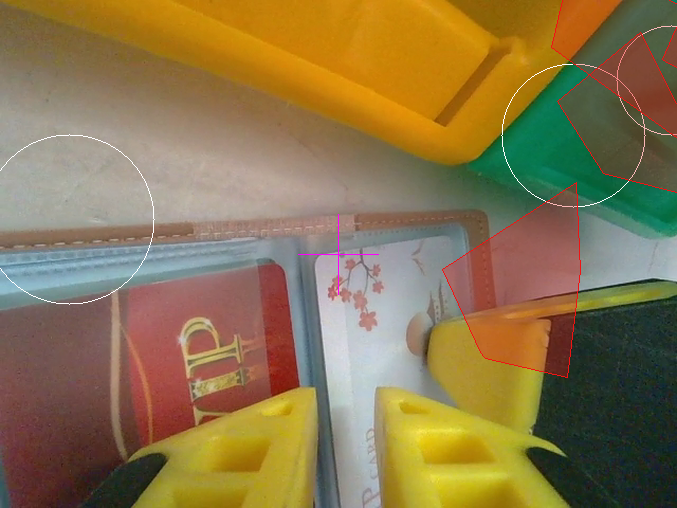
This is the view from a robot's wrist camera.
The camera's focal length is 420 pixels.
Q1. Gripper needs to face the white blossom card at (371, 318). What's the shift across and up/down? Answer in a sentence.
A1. The offset is 7 mm to the right and 8 mm up.

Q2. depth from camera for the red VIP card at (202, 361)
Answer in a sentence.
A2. The camera is 84 mm from the red VIP card at (202, 361).

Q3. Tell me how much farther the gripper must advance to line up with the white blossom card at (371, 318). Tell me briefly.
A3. Close to 23 mm.

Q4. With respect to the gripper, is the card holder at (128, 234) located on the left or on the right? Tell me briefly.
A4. Easy: left.

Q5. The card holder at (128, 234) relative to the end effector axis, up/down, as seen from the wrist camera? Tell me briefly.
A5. 38 mm up.

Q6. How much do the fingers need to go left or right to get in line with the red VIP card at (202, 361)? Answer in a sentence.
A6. It's 29 mm to the left.

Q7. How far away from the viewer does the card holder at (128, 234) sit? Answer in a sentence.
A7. The depth is 87 mm.

